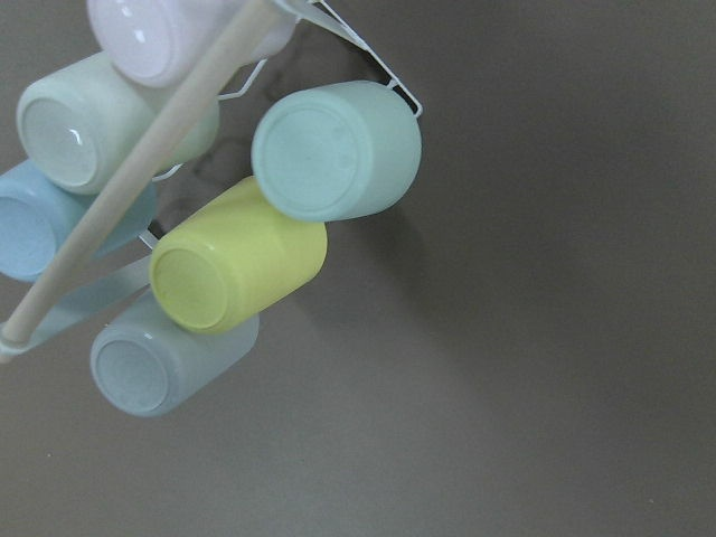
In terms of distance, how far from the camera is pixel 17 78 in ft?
1.376

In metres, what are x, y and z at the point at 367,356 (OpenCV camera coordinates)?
(0.007, 0.070, 0.429)

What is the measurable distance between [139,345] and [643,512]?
40.6 centimetres

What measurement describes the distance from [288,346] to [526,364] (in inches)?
7.63

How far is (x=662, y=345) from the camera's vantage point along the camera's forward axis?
379mm

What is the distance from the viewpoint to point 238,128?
396mm

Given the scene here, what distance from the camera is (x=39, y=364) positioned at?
1.642ft

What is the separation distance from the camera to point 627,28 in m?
0.328

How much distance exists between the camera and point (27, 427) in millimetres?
528

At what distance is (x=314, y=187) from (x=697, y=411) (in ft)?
1.127

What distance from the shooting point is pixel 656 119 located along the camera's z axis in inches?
13.33

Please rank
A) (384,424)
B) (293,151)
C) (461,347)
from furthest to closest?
(384,424), (461,347), (293,151)

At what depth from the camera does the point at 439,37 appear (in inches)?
13.78

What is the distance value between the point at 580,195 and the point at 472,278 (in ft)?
0.310

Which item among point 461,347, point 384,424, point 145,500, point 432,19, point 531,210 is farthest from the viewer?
point 145,500

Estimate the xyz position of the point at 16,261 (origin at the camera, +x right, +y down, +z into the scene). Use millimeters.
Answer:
(-190, -6, 287)

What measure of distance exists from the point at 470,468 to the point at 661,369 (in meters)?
0.169

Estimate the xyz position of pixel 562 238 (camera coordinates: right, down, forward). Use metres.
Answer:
(0.145, -0.023, 0.372)

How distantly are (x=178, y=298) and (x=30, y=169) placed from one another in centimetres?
10.5

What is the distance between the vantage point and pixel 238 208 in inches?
11.08

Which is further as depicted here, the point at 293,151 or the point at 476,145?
the point at 476,145

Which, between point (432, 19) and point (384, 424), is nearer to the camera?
point (432, 19)
